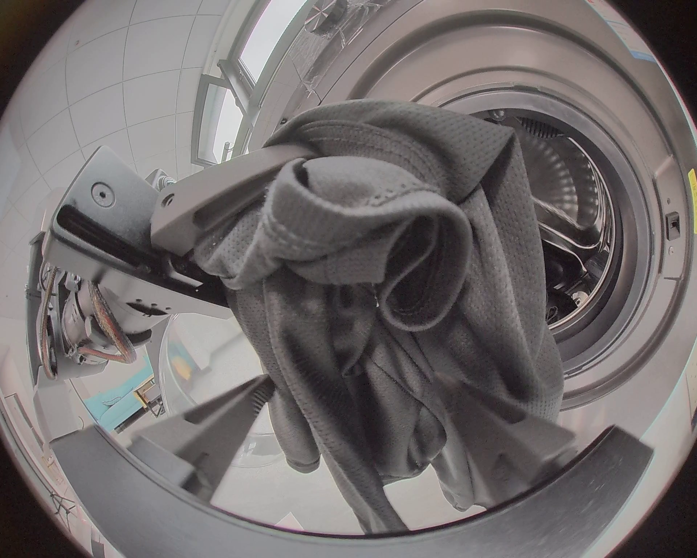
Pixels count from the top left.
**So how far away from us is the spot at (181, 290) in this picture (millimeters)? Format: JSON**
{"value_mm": 64}

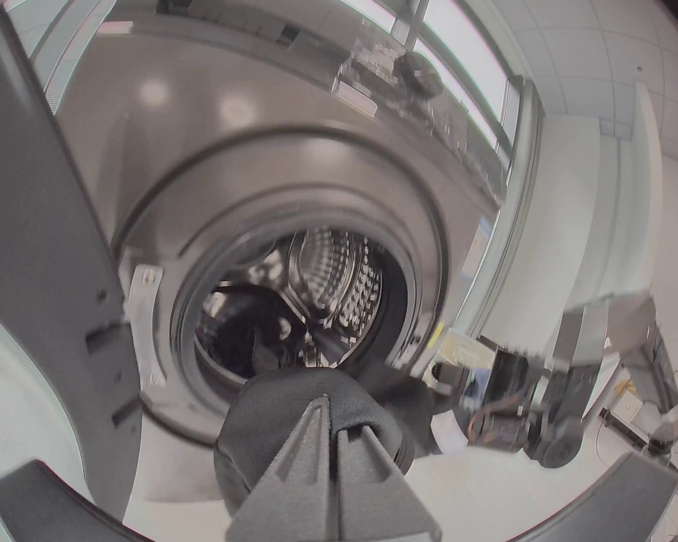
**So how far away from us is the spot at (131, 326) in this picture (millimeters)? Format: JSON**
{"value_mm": 139}

